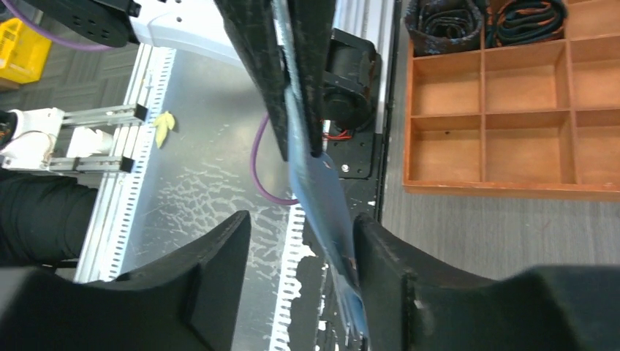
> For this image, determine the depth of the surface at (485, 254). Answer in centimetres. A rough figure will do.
37 cm.
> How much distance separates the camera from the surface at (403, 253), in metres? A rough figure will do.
0.09 m.
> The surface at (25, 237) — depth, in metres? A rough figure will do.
0.77 m.
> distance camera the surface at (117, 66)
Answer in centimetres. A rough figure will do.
222 cm.
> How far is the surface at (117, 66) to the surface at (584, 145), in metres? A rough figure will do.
2.61 m.
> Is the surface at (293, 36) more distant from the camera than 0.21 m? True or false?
False.
